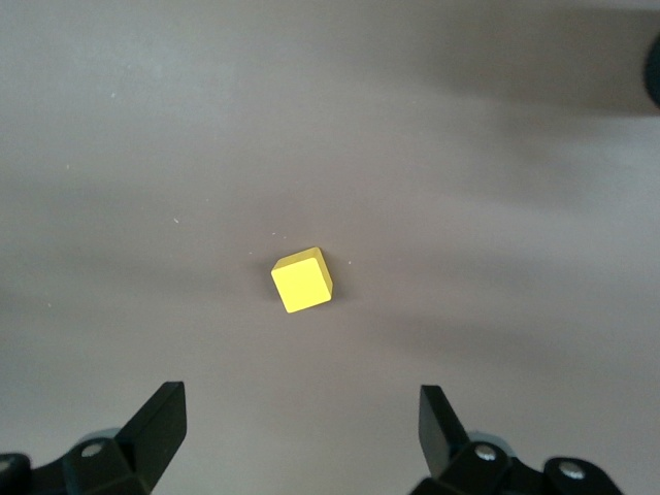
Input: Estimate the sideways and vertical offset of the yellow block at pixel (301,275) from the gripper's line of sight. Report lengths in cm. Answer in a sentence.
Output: Go 1.8 centimetres left and 0.5 centimetres up.
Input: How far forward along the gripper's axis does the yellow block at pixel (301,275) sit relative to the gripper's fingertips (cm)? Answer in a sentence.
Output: I'd say 24.0 centimetres.
